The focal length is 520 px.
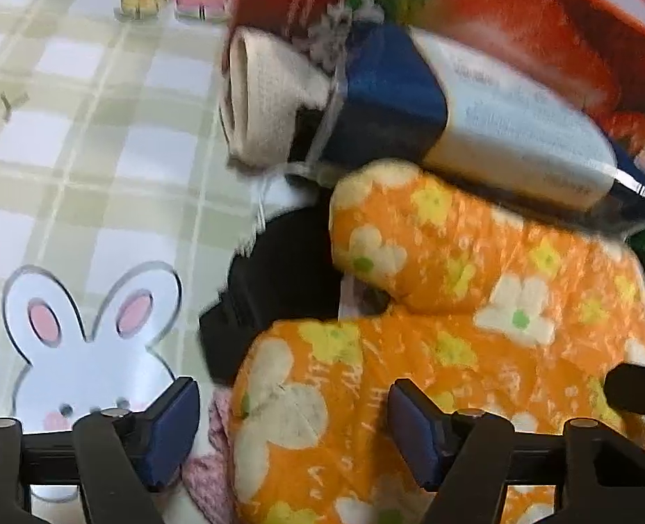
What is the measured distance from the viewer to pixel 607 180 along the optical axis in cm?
20.6

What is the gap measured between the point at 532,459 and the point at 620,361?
0.456 feet

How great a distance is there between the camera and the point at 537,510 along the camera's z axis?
5.62 inches

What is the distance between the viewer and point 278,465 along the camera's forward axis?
13.5 cm

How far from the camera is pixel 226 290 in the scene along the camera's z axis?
20.2cm

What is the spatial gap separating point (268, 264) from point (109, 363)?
0.246 feet

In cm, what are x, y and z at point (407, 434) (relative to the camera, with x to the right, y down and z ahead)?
(2.1, 4.2, 12.2)

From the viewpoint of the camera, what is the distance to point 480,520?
0.066 meters

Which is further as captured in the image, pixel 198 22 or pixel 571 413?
pixel 198 22

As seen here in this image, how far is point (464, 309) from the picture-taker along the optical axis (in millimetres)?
202

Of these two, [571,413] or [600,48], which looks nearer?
[571,413]

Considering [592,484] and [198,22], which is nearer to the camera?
[592,484]

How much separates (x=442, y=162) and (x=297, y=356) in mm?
94

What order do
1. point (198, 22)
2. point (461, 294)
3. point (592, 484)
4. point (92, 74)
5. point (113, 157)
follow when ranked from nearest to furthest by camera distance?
1. point (592, 484)
2. point (461, 294)
3. point (113, 157)
4. point (92, 74)
5. point (198, 22)

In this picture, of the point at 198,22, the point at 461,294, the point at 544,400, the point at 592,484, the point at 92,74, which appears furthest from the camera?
the point at 198,22

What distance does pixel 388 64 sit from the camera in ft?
0.627

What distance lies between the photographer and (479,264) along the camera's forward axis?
20.4 centimetres

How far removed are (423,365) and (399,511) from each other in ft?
0.172

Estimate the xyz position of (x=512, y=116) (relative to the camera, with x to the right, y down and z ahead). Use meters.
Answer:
(0.077, -0.059, 0.195)

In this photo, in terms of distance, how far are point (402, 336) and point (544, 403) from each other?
0.203 feet

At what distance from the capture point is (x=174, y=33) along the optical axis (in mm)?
290

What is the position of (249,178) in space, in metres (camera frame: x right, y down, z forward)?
(-0.035, -0.041, 0.248)

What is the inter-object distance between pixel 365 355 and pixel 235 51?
0.173m
